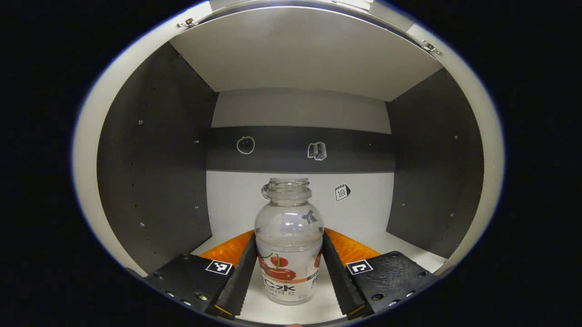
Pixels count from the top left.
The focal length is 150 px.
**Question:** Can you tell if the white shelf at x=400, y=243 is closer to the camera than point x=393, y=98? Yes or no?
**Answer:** yes

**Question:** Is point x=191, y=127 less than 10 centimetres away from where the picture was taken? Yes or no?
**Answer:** no

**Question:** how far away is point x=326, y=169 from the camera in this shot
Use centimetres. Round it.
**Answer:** 30 centimetres

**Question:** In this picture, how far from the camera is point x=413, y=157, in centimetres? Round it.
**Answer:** 23 centimetres

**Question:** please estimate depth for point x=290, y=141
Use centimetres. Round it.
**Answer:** 30 centimetres

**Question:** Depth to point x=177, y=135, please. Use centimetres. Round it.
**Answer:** 19 centimetres

